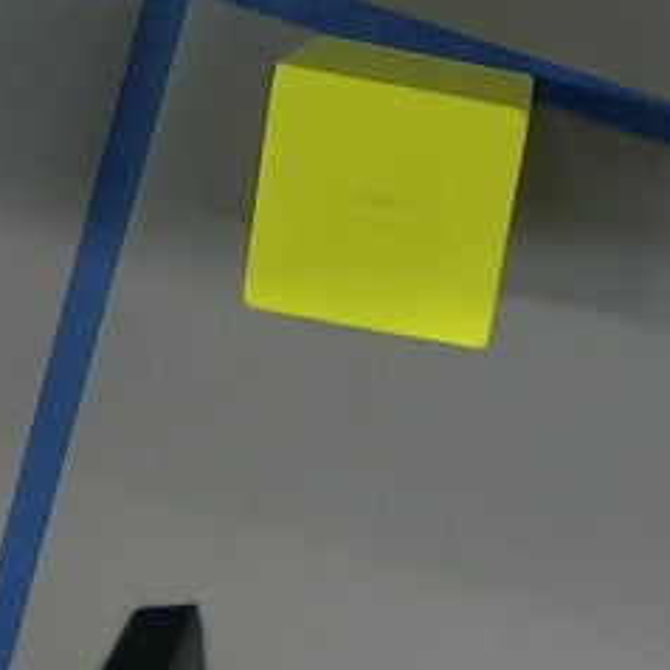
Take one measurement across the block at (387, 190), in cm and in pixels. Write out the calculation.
Actual size ≈ 4.6 cm
Edges: (264, 169), (511, 211)
Size in the image = √((511 - 264)² + (211 - 169)²) = 251 px
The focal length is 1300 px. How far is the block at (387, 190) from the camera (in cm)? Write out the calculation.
Depth = focal length × actual size / size in the image = 1300 × 4.6 / 251 = 23.8 cm
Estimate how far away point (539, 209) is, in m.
0.294
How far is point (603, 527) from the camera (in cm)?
30.7
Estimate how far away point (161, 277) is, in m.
0.300
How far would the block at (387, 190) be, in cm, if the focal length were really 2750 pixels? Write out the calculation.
Depth = focal length × actual size / size in the image = 2750 × 4.6 / 251 = 50.4 cm
